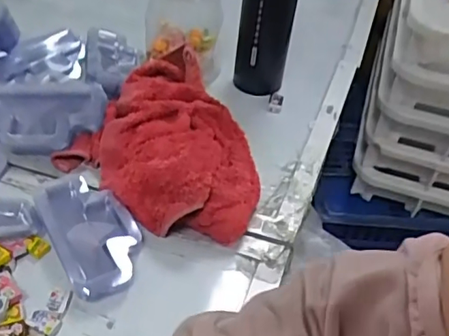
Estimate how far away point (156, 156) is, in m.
0.545
